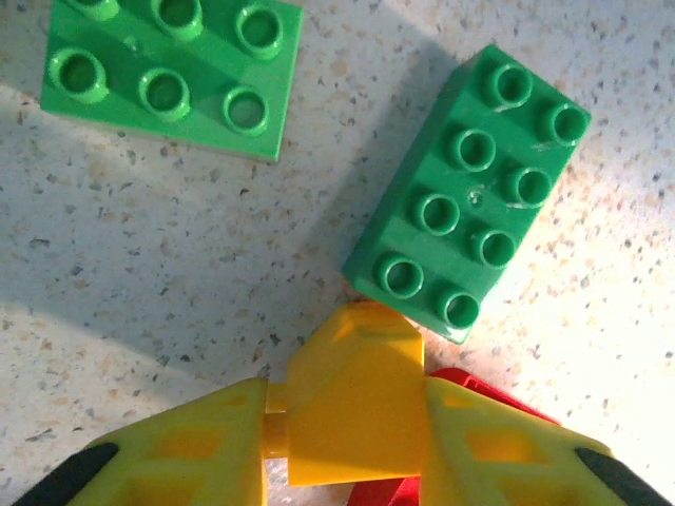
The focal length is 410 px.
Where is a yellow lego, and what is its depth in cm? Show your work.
Position in the image: (354, 387)
Edges: (287, 395), (422, 391)
Size in the image = sqrt((422 - 287)^2 + (395 - 391)^2) = 135 px
Real size: about 2.9 cm
Depth = focal length * real size / size in the image = 410 * 2.9 / 135 = 8.8 cm
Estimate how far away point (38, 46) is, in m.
0.096
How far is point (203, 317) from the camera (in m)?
0.109
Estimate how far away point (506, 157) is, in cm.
9.4
